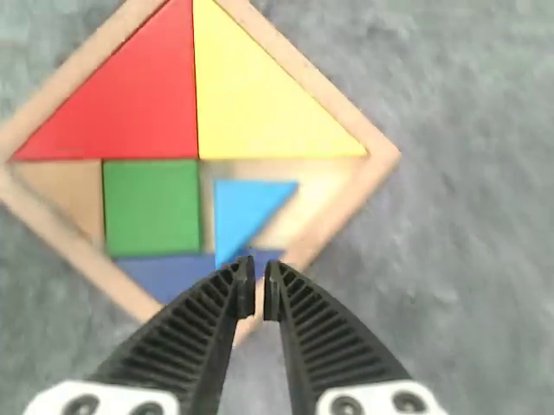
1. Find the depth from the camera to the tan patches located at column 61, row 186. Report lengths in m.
Approximately 0.150 meters.
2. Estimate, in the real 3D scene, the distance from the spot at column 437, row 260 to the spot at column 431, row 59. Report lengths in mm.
Roughly 90 millimeters in a straight line.
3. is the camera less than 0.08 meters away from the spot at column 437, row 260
no
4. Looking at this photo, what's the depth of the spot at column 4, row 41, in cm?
Estimated at 15.5 centimeters.
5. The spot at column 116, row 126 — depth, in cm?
About 15.3 centimeters from the camera.
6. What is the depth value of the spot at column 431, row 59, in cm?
Roughly 17.6 centimeters.
